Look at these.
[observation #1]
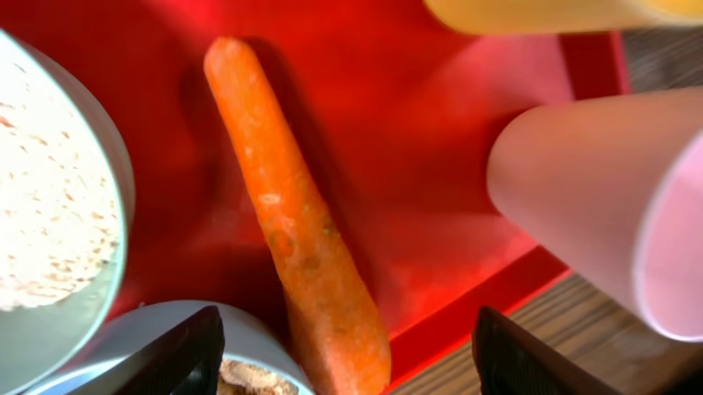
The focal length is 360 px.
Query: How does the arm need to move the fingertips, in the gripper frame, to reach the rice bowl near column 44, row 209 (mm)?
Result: Left by 106mm, up by 15mm, forward by 38mm.
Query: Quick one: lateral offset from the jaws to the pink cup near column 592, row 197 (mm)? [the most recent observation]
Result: Right by 68mm.
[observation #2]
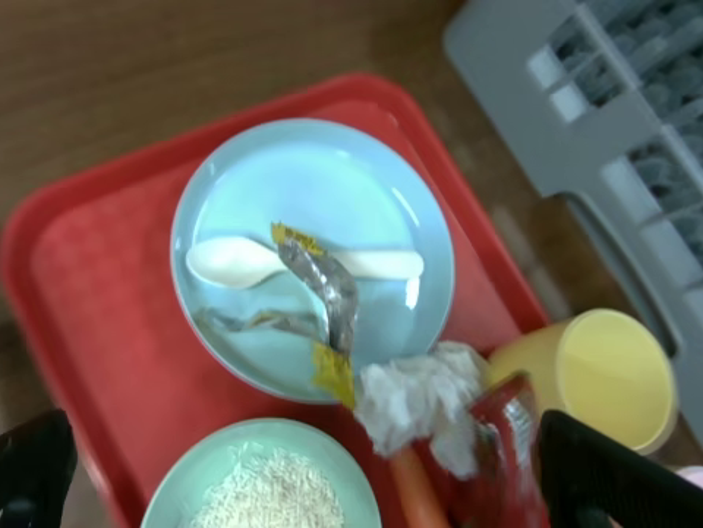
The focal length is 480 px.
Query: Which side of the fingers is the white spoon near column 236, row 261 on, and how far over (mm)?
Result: Left by 44mm.
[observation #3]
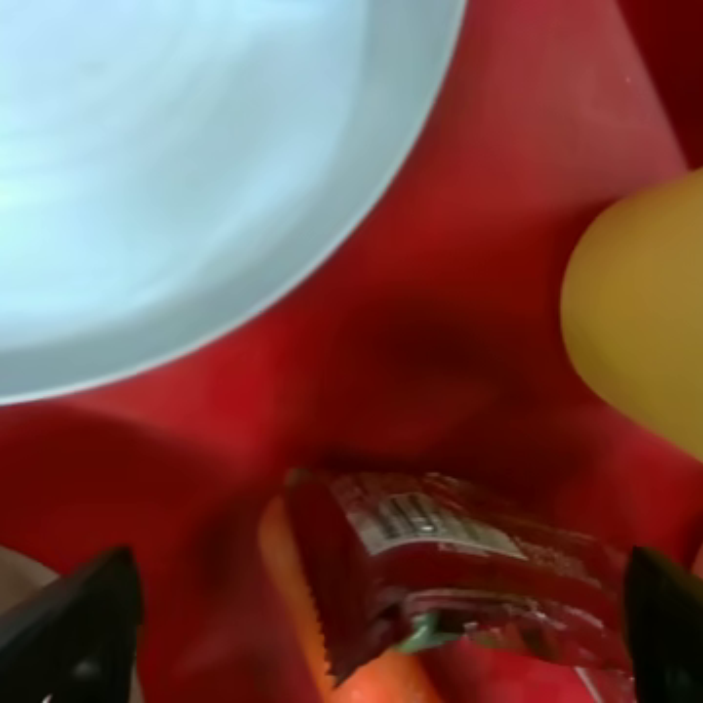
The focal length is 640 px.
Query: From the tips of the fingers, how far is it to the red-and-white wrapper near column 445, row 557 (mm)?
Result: Approx. 13mm.
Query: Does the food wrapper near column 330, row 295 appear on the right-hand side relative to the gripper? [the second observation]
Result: Yep.
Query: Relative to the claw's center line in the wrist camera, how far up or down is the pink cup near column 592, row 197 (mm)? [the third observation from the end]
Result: Up by 29mm.
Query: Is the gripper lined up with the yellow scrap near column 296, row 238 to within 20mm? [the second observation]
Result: Nope.
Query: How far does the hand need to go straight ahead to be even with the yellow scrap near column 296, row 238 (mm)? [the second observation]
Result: Approx. 203mm.
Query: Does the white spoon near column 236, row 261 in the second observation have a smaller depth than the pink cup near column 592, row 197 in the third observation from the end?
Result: Nope.
